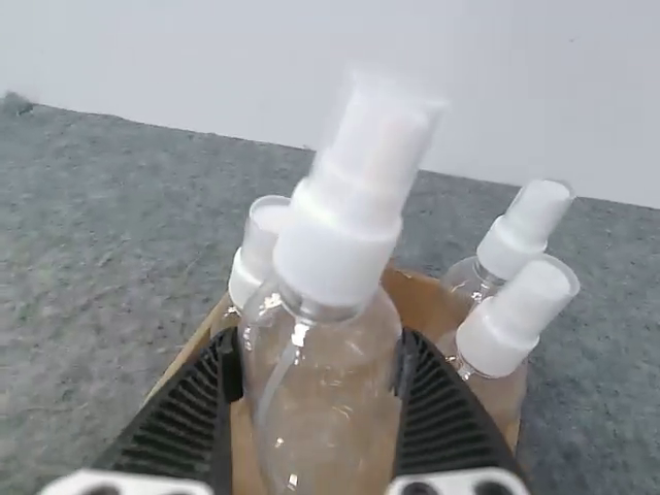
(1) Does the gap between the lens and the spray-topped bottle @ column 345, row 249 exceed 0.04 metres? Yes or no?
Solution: Yes
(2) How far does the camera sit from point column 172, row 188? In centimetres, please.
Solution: Around 40.7 centimetres.
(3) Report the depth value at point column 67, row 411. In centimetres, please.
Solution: 25.4 centimetres from the camera.
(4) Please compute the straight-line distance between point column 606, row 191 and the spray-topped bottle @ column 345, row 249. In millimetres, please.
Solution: Looks like 434 millimetres.
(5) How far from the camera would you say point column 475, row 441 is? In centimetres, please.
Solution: I'd estimate 8.4 centimetres.
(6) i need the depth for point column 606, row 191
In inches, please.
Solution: Somewhere near 17.1 inches.
